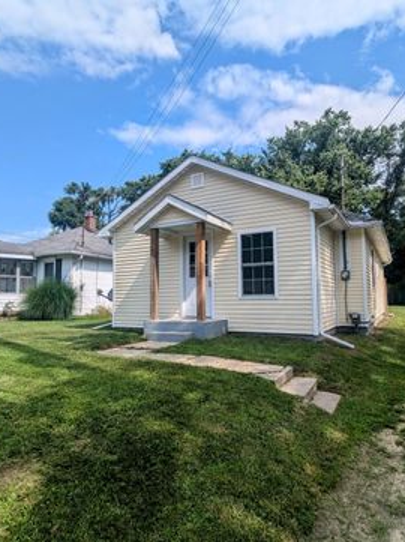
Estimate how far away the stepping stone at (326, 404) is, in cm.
458.2
